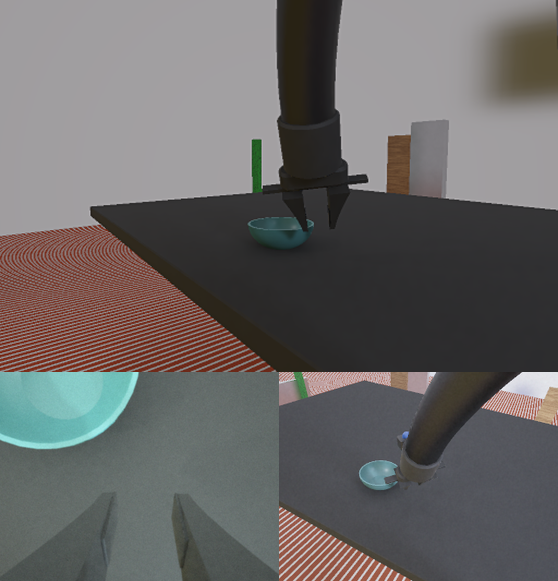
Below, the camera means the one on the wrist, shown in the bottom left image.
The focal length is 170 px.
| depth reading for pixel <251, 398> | 0.143 metres |
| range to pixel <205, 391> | 0.139 metres |
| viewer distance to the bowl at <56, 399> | 0.127 metres |
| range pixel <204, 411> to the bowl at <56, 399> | 0.115 metres |
